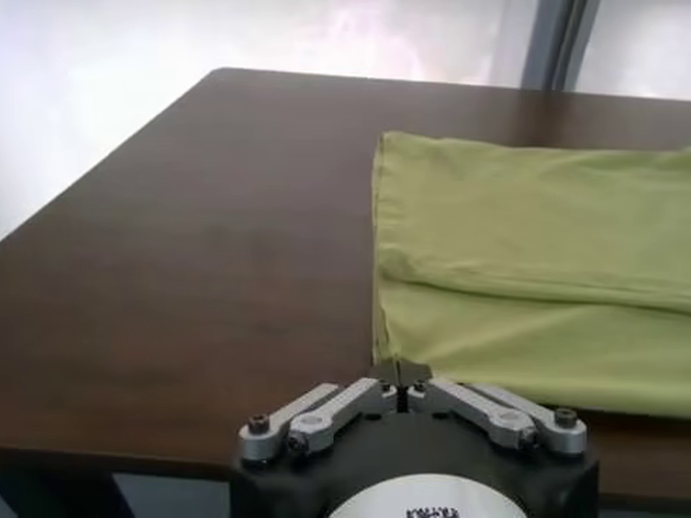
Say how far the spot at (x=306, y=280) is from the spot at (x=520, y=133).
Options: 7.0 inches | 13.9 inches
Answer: 13.9 inches
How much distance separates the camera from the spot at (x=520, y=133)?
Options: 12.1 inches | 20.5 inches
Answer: 20.5 inches
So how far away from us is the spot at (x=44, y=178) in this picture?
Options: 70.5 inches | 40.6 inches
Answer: 40.6 inches
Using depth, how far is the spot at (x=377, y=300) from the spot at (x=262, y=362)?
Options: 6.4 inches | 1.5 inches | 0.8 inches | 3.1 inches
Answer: 3.1 inches
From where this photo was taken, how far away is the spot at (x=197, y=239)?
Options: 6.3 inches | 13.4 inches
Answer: 13.4 inches
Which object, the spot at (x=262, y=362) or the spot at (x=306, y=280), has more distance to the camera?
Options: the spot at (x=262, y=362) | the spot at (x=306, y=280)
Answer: the spot at (x=306, y=280)
